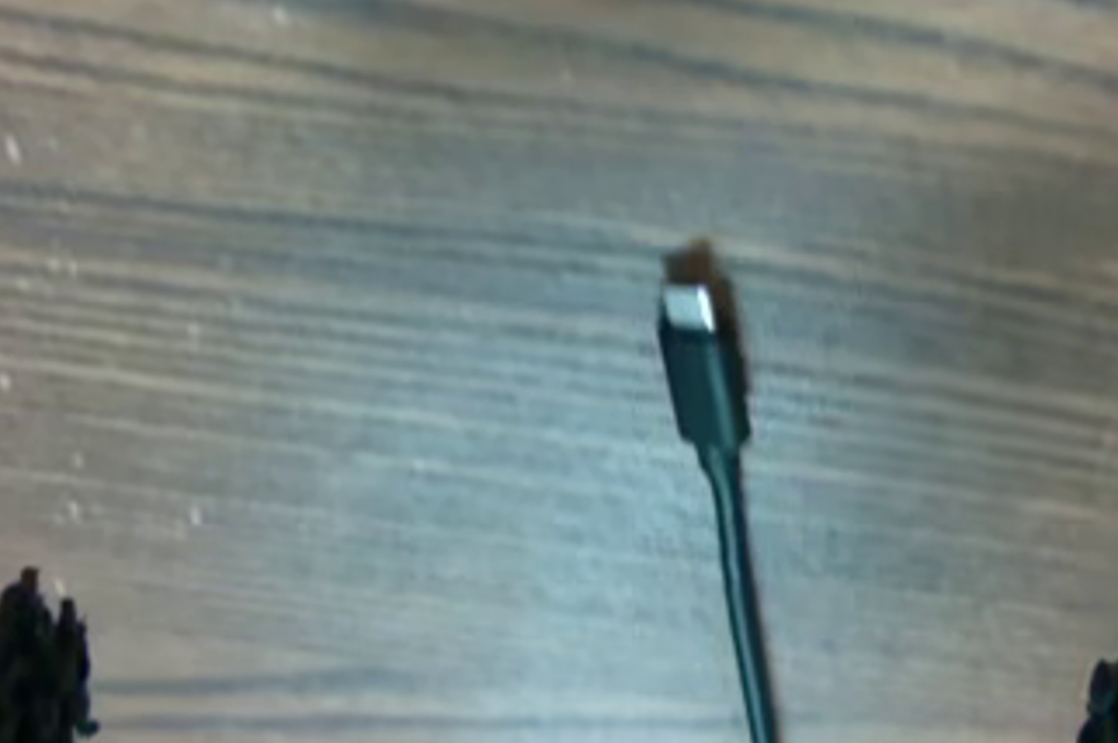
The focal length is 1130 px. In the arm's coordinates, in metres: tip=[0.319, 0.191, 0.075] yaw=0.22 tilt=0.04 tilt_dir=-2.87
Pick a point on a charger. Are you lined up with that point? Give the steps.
Charger: pixel (706, 373)
Where the gripper would land: (647, 257)
Error right in the picture: about 0.009 m
Error up in the picture: about -0.016 m
Picture right, in the arm's axes = (cos(yaw), sin(yaw)) = (cos(0.22), sin(0.22)) = (0.976, 0.218)
Picture up, in the arm's axes = (-sin(yaw), cos(yaw)) = (-0.218, 0.976)
Move = error right * picture right + error up * picture up = 0.009 * (0.976, 0.218) + (-0.016) * (-0.218, 0.976) = (0.012, -0.014) m
Target = tip + move = (0.319, 0.191) + (0.012, -0.014) = (0.331, 0.177) m
Distance to move = sqrt(0.012^2 + (-0.014)^2) = 0.018 m
Lined up (within 0.02 m)? 0.018 < 0.02, so yes
